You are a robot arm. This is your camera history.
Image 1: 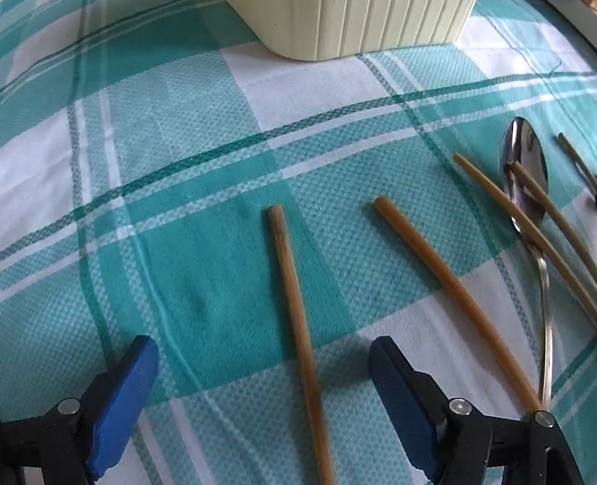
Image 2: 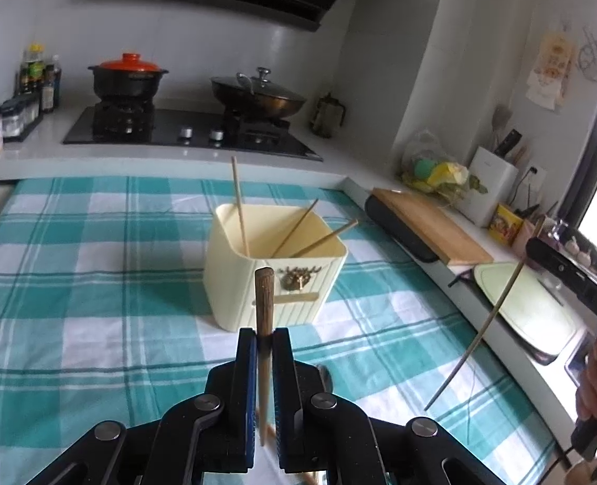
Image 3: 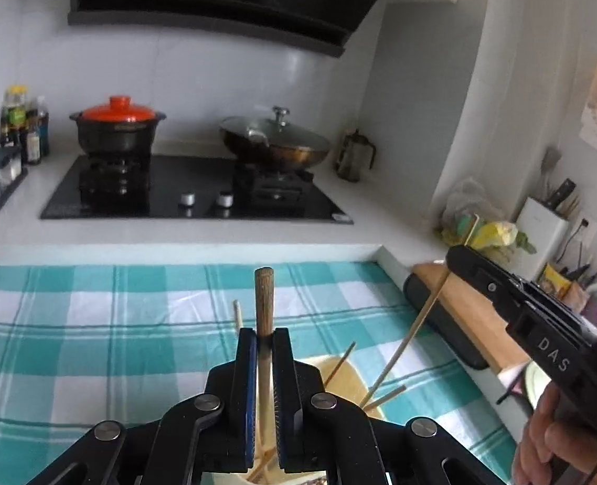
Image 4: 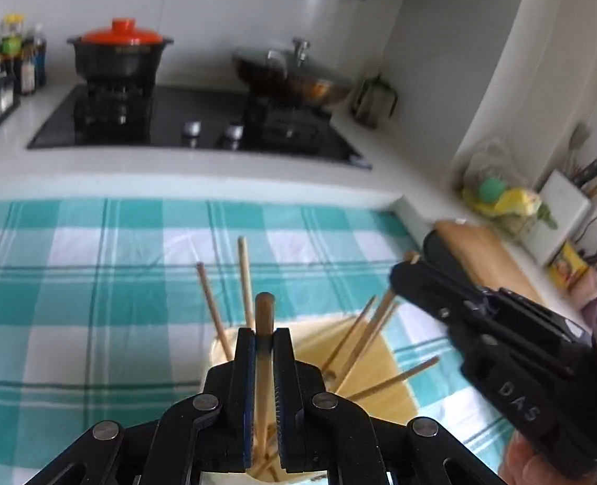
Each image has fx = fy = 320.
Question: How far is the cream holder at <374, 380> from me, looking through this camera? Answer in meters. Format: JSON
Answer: {"result_m": 0.272}

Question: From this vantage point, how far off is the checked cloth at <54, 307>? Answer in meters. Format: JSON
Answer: {"result_m": 0.309}

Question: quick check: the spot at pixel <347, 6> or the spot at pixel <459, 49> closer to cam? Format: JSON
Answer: {"result": "spot at pixel <459, 49>"}

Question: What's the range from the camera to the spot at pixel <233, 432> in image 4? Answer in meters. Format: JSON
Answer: {"result_m": 0.066}

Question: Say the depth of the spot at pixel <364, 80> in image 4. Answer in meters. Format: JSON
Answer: {"result_m": 1.066}

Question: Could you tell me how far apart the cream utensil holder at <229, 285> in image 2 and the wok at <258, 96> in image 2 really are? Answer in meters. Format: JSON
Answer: {"result_m": 0.682}

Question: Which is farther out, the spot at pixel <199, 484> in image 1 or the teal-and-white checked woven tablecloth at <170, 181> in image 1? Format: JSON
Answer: {"result": "teal-and-white checked woven tablecloth at <170, 181> in image 1"}

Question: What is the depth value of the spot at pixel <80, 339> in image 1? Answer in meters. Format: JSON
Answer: {"result_m": 0.110}

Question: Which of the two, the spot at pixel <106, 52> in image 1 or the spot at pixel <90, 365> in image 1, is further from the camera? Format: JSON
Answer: {"result": "spot at pixel <106, 52> in image 1"}

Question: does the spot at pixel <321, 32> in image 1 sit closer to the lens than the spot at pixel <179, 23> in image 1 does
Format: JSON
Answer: {"result": true}

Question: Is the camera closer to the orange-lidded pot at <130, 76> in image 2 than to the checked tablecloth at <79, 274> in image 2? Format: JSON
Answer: {"result": false}

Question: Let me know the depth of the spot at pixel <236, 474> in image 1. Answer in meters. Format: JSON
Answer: {"result_m": 0.098}

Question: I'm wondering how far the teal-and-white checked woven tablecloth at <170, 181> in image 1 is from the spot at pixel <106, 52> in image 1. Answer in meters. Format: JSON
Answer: {"result_m": 0.135}

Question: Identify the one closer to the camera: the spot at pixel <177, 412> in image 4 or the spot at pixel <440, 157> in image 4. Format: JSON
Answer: {"result": "spot at pixel <177, 412> in image 4"}

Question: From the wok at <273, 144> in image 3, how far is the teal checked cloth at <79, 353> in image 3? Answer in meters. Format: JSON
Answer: {"result_m": 0.597}

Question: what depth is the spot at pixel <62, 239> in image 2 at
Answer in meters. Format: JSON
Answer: {"result_m": 0.442}

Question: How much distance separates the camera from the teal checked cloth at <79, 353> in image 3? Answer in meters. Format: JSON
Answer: {"result_m": 0.368}

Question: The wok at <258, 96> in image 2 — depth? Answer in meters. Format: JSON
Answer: {"result_m": 0.869}

